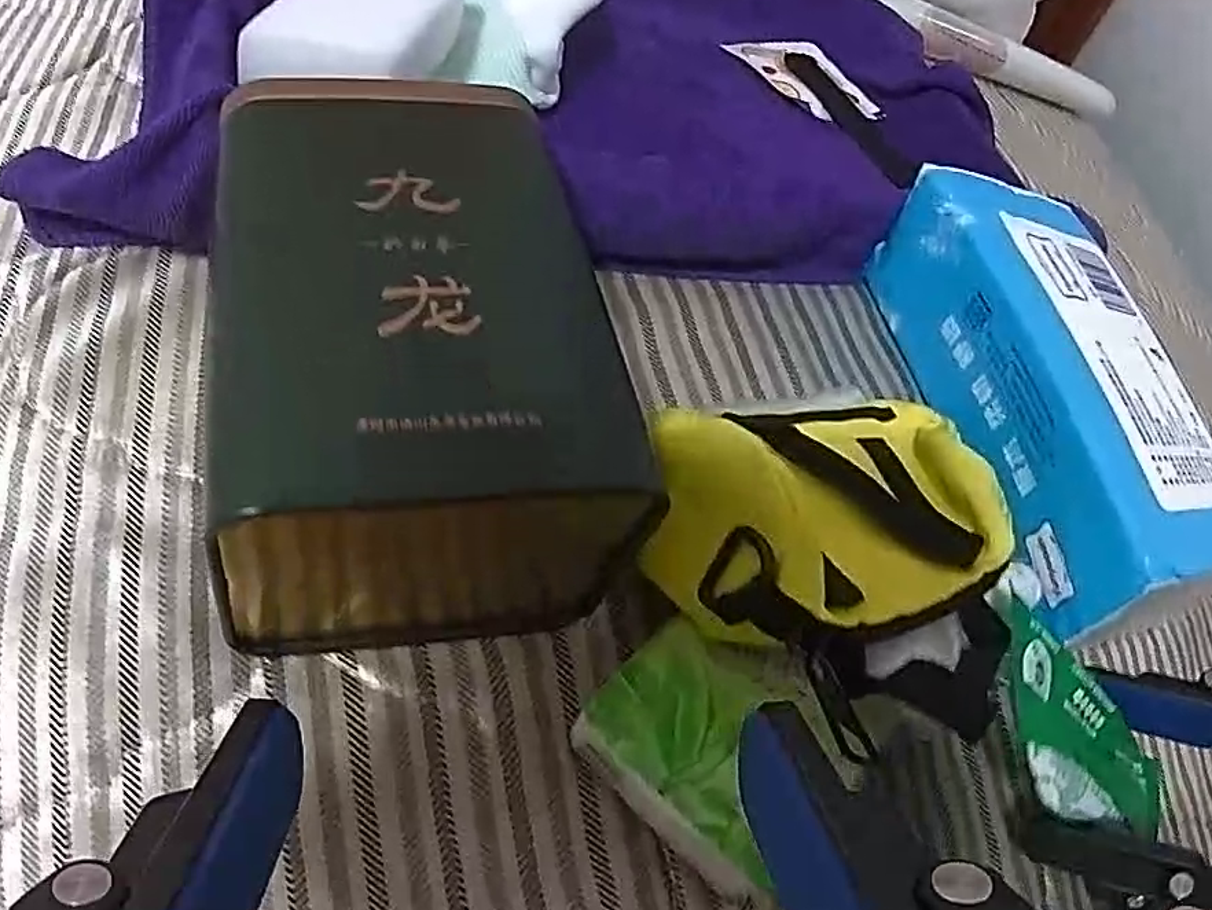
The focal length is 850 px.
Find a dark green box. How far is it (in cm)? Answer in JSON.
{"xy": [423, 417], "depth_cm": 13.8}
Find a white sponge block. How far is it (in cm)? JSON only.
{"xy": [363, 13], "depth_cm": 22.3}
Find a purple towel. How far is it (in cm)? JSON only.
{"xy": [690, 168], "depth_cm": 23.8}
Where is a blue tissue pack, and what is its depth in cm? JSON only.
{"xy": [1012, 316], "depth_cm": 21.9}
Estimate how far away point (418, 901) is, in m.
0.157
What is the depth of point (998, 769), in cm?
20.3
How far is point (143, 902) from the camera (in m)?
0.071
